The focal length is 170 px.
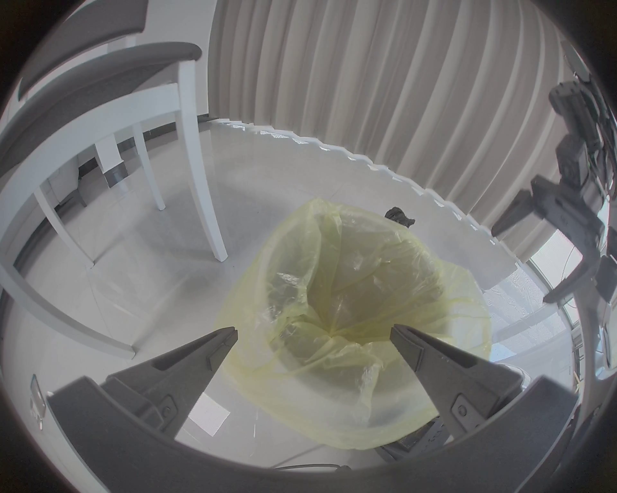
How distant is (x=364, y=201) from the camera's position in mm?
752

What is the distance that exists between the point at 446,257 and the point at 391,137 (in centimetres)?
85.5

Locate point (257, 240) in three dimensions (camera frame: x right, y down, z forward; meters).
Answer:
(-0.155, -0.020, 0.490)

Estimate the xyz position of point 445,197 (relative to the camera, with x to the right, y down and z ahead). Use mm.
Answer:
(992, -363, 967)

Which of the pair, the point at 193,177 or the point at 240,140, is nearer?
the point at 193,177

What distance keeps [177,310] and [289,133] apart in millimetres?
1489

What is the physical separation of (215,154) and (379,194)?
977 mm

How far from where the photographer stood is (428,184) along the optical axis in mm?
975

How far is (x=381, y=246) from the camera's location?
240 millimetres

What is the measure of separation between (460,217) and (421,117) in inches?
28.94

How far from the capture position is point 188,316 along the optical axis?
0.32 m

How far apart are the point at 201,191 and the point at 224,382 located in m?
0.37

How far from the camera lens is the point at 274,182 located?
2.366 ft

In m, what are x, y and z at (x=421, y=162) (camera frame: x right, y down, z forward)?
(0.786, -0.594, 0.947)

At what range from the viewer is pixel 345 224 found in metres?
0.23

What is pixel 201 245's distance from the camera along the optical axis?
0.44m

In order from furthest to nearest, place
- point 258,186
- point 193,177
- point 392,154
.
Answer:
point 392,154
point 258,186
point 193,177

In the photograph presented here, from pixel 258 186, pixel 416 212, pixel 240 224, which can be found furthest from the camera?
pixel 416 212

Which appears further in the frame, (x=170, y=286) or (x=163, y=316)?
(x=170, y=286)

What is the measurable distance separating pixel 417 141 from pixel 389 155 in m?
0.23

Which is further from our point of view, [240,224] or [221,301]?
[240,224]

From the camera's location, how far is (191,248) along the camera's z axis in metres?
0.43

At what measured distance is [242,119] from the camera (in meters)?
1.31
